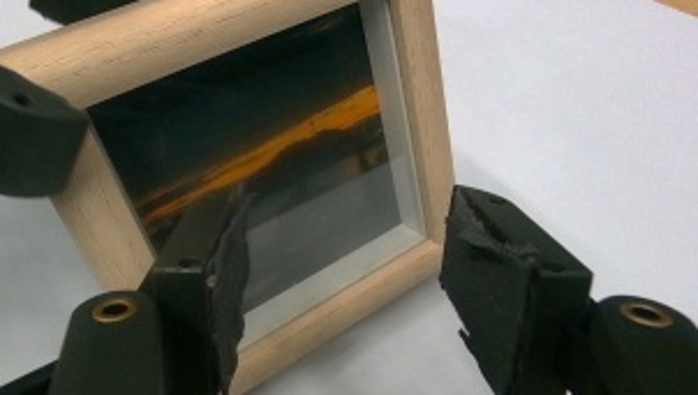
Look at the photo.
camera range to point (x=421, y=130)	168 millimeters.
distance camera to point (x=401, y=333)	190 millimeters.
point (x=12, y=319) range from camera	186 millimeters.
